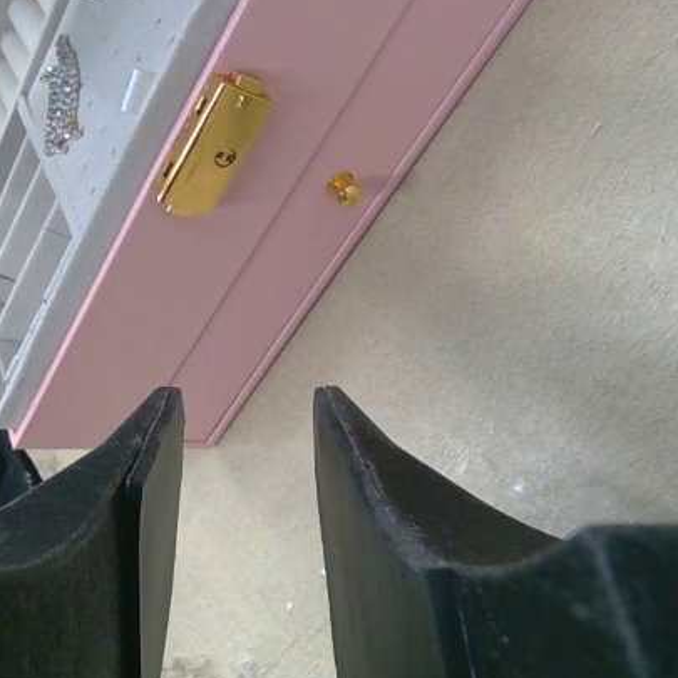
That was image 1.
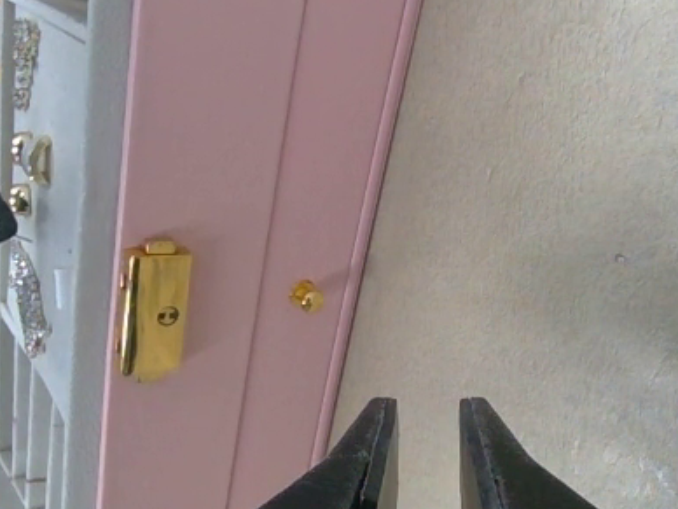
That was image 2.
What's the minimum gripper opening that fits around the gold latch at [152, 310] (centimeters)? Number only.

1.5

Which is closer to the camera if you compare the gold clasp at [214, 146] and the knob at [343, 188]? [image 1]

gold clasp

